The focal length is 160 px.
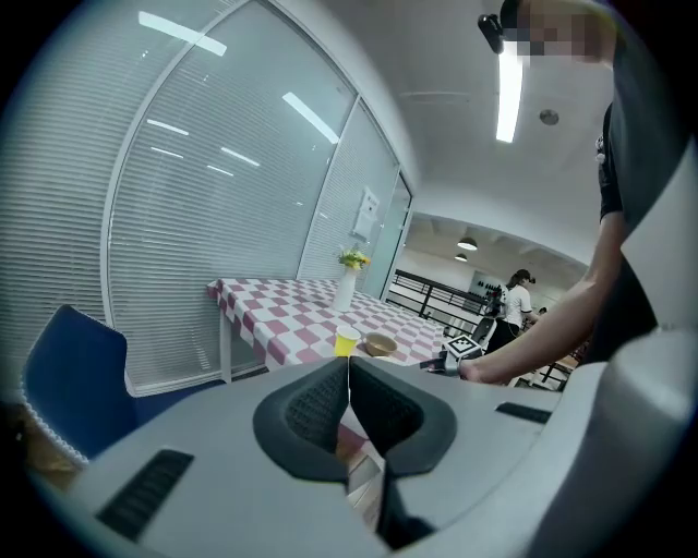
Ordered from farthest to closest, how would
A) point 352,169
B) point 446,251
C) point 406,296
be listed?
point 446,251, point 406,296, point 352,169

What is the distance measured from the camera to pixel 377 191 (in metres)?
1.83

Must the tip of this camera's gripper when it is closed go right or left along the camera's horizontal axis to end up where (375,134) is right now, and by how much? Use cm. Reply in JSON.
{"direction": "right", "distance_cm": 24.3}

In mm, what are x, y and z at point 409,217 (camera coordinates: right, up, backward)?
(1080, 1104, -2929)

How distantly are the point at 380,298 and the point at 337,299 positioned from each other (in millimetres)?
2252

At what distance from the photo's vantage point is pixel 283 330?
0.55 metres

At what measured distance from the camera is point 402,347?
0.68 metres

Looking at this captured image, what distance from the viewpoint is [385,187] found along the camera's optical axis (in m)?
1.96

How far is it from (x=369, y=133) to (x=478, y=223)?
2.31m

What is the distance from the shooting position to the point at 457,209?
257.4cm

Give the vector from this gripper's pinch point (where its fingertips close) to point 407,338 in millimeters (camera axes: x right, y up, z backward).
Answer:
(271, -269, -673)

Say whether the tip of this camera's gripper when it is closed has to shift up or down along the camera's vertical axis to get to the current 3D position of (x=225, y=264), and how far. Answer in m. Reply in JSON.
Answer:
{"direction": "up", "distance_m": 0.116}

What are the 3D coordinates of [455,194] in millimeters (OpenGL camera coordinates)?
(1913, 1511, -2590)

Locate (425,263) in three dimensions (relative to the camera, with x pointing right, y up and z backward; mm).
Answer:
(2320, 387, -4935)

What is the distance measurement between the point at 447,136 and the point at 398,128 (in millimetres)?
1497

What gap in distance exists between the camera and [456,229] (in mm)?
4100

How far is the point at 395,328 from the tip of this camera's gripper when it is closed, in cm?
83.6

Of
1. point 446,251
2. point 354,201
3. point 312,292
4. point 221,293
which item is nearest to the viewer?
point 221,293

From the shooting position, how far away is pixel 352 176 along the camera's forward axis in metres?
1.40

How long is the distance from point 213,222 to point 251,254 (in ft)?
0.95

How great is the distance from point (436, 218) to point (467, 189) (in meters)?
0.82

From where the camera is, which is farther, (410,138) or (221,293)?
(410,138)

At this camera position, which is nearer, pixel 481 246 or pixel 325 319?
pixel 325 319

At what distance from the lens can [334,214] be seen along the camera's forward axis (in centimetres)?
137.5

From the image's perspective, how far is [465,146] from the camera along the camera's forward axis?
234.2 centimetres

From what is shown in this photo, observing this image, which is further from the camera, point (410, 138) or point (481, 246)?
point (481, 246)

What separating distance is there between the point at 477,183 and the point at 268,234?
348.5cm
